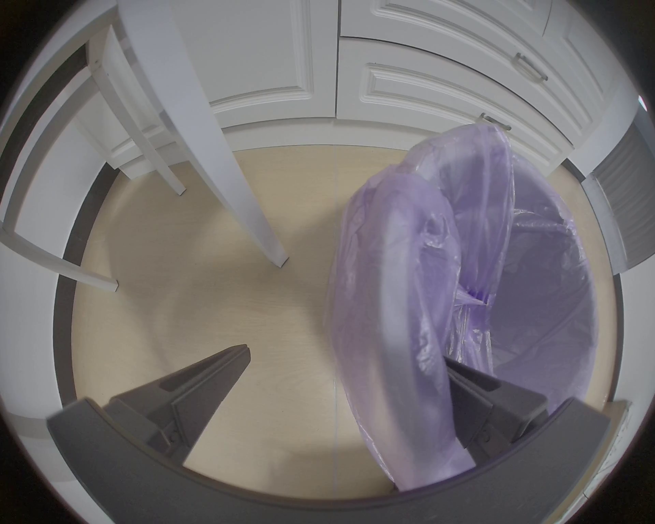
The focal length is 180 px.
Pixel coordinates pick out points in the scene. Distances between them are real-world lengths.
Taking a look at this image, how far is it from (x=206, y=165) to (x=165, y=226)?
410mm

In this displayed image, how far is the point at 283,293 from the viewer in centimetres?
29.7

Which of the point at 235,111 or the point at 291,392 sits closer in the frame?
the point at 291,392

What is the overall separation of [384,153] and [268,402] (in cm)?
60.5

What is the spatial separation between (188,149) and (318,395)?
1.104 feet

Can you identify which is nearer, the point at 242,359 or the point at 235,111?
the point at 242,359

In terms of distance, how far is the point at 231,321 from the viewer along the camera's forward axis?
28.1cm

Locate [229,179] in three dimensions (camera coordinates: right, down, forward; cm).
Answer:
(-7.8, -6.6, 12.1)

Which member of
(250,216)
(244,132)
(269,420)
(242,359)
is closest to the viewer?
(242,359)

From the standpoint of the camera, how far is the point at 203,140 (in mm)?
84

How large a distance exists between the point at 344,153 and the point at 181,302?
507mm

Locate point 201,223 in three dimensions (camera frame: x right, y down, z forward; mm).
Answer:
(-286, -91, 345)

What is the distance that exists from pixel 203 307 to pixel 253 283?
113mm

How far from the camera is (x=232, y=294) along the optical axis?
29.5 centimetres

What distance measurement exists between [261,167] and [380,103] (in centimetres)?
31.6

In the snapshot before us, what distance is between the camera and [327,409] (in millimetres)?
237

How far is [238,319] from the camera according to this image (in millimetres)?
282

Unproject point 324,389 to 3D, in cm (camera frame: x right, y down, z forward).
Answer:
(-0.4, 20.3, 24.8)

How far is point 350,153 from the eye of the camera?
40.7 cm

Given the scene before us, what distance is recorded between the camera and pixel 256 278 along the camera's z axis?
30.5 centimetres

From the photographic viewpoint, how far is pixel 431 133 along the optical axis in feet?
1.136

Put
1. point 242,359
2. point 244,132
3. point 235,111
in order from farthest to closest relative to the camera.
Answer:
1. point 244,132
2. point 235,111
3. point 242,359

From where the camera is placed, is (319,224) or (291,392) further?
(319,224)
